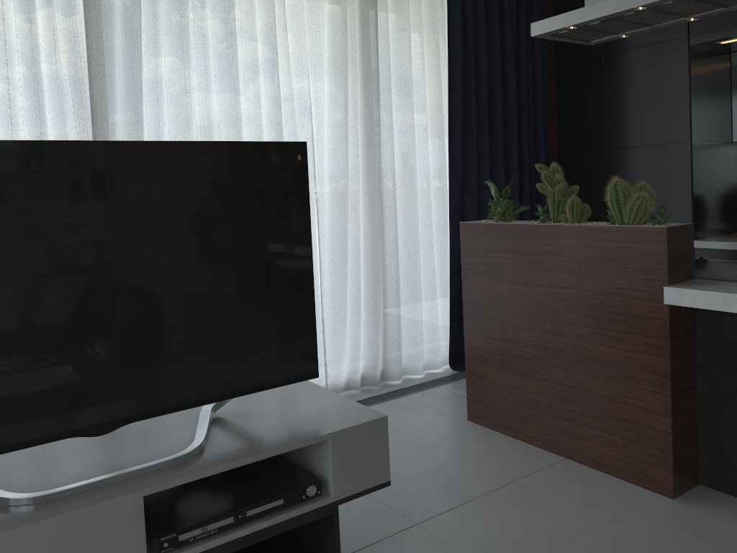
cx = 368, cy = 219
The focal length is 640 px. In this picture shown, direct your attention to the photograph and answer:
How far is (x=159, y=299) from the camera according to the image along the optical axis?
5.33 ft

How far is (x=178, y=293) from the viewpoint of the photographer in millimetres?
1652

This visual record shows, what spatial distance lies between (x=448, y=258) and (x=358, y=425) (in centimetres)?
228

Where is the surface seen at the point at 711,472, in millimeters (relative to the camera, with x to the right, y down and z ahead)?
(1241, 915, 2301)

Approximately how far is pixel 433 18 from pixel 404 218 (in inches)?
48.1

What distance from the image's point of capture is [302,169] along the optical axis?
1.86m

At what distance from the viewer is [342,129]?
3.46 meters

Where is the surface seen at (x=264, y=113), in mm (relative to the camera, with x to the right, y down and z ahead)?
(-535, -547, 3271)

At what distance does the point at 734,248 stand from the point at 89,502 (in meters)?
3.35

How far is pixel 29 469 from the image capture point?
154cm

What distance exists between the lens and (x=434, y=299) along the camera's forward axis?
3.89 metres

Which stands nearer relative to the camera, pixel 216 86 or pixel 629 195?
pixel 629 195

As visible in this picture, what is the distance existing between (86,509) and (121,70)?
2.06 metres

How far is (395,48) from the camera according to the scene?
3.75m

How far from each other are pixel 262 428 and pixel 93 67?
1844 millimetres

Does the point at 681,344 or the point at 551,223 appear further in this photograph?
the point at 551,223

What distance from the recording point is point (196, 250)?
168cm

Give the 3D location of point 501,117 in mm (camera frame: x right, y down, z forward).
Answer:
(856, -662, 4098)

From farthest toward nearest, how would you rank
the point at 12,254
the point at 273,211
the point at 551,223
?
the point at 551,223, the point at 273,211, the point at 12,254

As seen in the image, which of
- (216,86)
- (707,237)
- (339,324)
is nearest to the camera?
(216,86)

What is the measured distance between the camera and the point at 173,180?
164 cm

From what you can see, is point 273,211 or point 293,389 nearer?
point 273,211

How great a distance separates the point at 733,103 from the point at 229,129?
3022 millimetres
